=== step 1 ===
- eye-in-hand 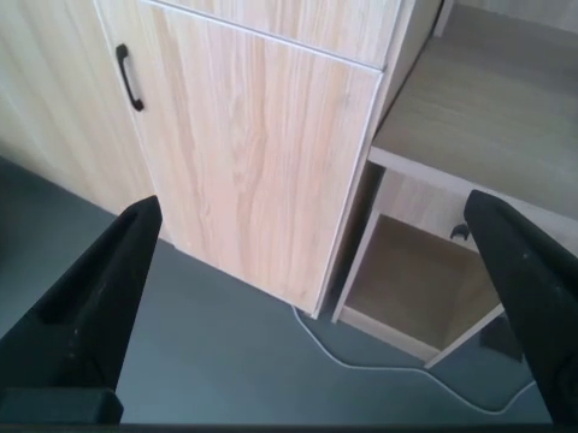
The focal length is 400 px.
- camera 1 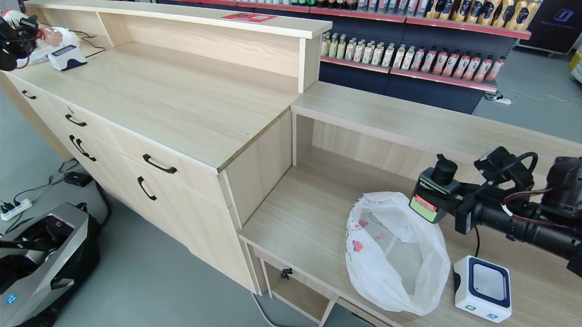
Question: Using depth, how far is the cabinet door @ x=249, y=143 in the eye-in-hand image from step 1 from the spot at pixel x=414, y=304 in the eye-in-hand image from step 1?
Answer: Approx. 26.0 in

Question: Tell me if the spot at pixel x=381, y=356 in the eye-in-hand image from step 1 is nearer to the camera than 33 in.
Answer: No

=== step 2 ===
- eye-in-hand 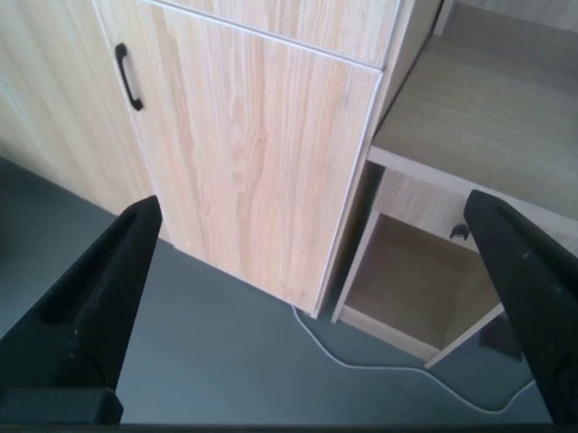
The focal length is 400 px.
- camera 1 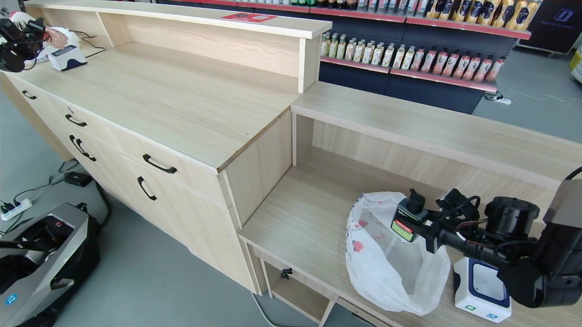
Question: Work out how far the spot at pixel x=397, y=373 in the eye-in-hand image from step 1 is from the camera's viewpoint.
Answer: Approx. 41.9 in

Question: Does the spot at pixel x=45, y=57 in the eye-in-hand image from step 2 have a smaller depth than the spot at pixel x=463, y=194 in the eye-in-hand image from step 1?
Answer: No

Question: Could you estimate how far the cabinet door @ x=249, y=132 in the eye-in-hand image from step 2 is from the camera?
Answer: Approx. 24.9 in

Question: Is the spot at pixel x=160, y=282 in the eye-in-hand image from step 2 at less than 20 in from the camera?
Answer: No

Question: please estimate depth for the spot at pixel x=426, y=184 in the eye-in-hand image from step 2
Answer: Approx. 22.3 in

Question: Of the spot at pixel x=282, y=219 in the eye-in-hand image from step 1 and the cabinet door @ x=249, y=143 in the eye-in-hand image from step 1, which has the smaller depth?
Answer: The cabinet door @ x=249, y=143 in the eye-in-hand image from step 1

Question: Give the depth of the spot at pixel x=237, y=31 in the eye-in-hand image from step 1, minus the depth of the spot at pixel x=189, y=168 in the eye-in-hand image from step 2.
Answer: -11.1 in

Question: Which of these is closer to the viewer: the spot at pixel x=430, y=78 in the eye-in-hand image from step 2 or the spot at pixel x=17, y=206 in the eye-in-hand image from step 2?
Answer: The spot at pixel x=430, y=78 in the eye-in-hand image from step 2

